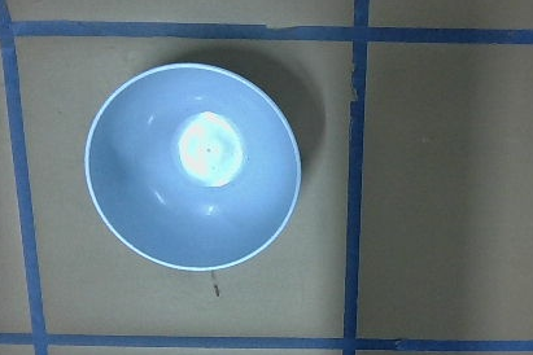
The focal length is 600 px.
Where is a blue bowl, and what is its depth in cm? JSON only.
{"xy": [191, 160], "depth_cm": 42.8}
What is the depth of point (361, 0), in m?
0.405
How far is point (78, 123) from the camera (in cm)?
42.8
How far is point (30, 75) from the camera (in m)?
0.418
